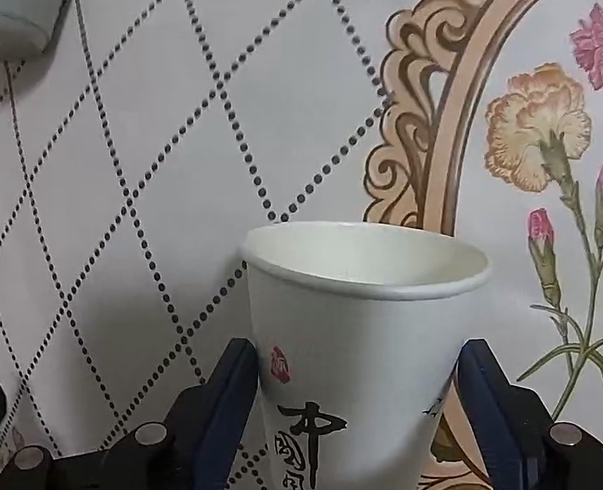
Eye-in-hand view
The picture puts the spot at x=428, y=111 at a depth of 15.4 centimeters.
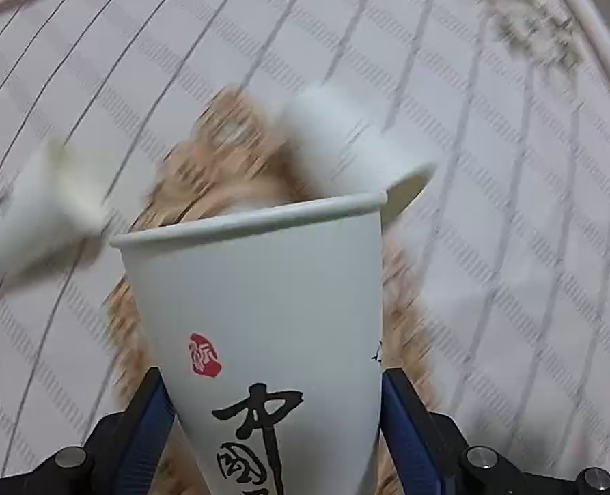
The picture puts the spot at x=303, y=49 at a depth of 32.2 centimeters.
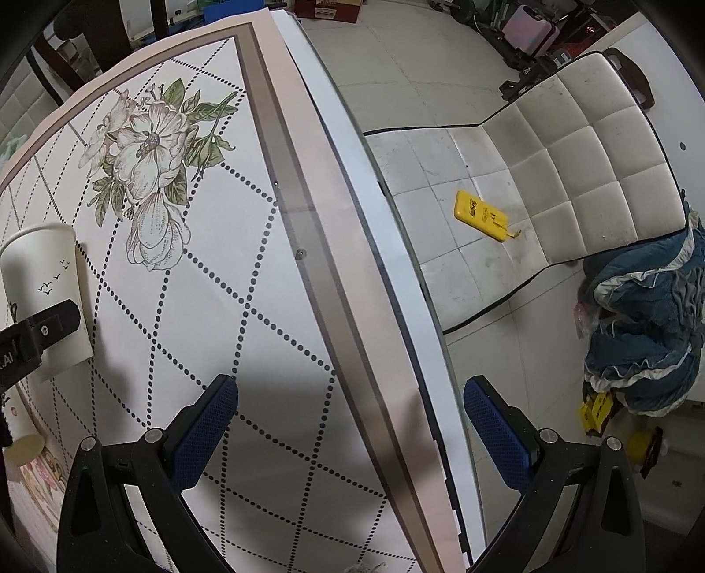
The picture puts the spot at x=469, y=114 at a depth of 107.6 centimeters.
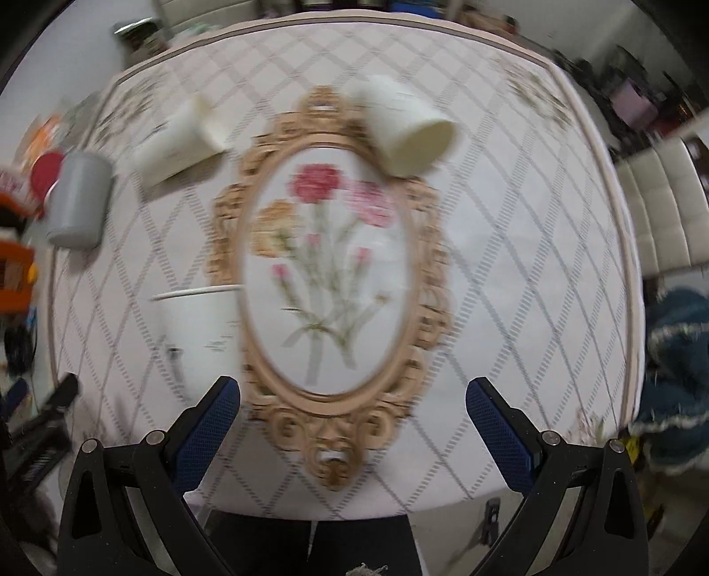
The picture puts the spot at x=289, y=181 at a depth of 22.9 centimeters.
